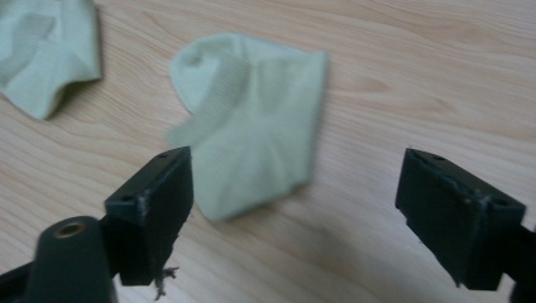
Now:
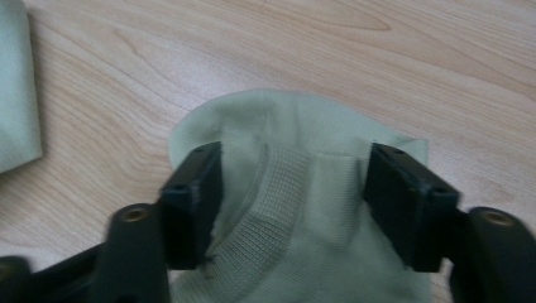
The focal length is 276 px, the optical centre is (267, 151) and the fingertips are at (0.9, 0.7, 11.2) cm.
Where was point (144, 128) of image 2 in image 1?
[158, 62]
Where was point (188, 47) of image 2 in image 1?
[188, 18]
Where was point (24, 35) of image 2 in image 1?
[93, 17]
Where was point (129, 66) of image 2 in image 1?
[152, 31]
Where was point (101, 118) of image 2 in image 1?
[134, 59]
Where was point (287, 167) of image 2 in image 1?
[232, 68]
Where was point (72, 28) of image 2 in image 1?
[120, 13]
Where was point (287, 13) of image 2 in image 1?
out of view
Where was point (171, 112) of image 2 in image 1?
[174, 53]
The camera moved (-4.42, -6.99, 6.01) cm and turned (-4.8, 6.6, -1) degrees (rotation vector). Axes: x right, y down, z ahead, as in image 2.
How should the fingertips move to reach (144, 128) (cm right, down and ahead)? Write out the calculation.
Match in image 1: (158, 62)
Lens distortion: small
Corrected for the turn = (158, 62) rotated by (4.8, -6.6, 1) degrees = (117, 27)
Disparity in y = 27 - 128 = -101 px
Pixels from centre = 27 - 151 = -124 px
Depth = (focal length * move down - pixels from centre * move ahead) / disparity = (276 * (-6.99) - (-124) * 6.01) / (-101) = (-1929.24 - (-745.24)) / (-101) = -1184 / (-101) = 11.7 cm
Right of the camera = (x - centre x) * depth / focal length = (144 - 267) * 11.7 / 276 = -5.2 cm
Down from the camera = (y - centre y) * depth / focal length = (128 - 151) * 11.7 / 276 = -1.0 cm
From the fingertips = (right, down, depth) - fingertips = (-5.2, -1.0, 11.7) - (0.9, 0.7, 11.2) = (-6.1, -1.7, 0.5) cm
Between the fingers? no
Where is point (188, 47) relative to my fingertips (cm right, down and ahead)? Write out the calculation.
Match in image 1: (188, 18)
Lens distortion: small
Corrected for the turn = (188, 18) rotated by (4.8, -6.6, 1) degrees = (150, -20)
Disparity in y = -20 - 47 = -67 px
Pixels from centre = -20 - 151 = -171 px
Depth = (focal length * move down - pixels from centre * move ahead) / disparity = (276 * (-6.99) - (-171) * 6.01) / (-67) = (-1929.24 - (-1027.71)) / (-67) = -901.53 / (-67) = 13.5 cm
Right of the camera = (x - centre x) * depth / focal length = (188 - 267) * 13.5 / 276 = -3.9 cm
Down from the camera = (y - centre y) * depth / focal length = (47 - 151) * 13.5 / 276 = -5.1 cm
From the fingertips = (right, down, depth) - fingertips = (-3.9, -5.1, 13.5) - (0.9, 0.7, 11.2) = (-4.8, -5.8, 2.3) cm
Between the fingers? no
